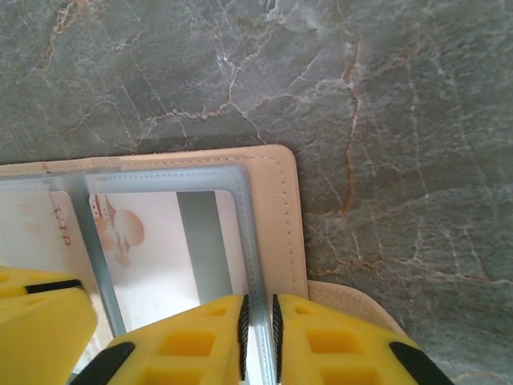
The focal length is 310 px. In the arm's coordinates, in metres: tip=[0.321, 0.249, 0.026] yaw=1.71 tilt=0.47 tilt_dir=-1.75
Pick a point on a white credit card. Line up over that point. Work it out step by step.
White credit card: at (40, 230)
Spot straight below the gripper: (264, 303)
Offset right in the picture ≈ -0.099 m
Offset up in the picture ≈ 0.007 m
Picture right, in the arm's axes = (cos(yaw), sin(yaw)) = (cos(1.71), sin(1.71)) = (-0.139, 0.990)
Picture up, in the arm's axes = (-sin(yaw), cos(yaw)) = (-0.990, -0.139)
Move = offset right × picture right + offset up × picture up = -0.099 × (-0.139, 0.990) + 0.007 × (-0.990, -0.139) = (0.007, -0.099) m
New position = tip + move = (0.321, 0.249) + (0.007, -0.099) = (0.328, 0.150) m
Length of the move = √(0.007² + (-0.099)²) = 0.099 m
Lined up to begin with (within 0.02 m)? 0.099 ≥ 0.02, so no
